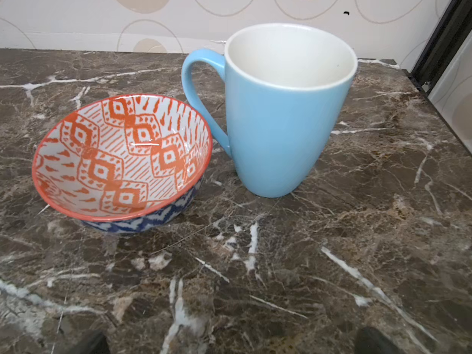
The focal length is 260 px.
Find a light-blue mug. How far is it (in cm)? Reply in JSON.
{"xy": [285, 67], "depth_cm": 20.0}
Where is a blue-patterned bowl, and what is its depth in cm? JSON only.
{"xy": [120, 160], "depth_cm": 22.4}
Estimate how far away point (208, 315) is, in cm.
16.7
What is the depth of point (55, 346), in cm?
15.4
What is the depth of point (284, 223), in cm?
21.0
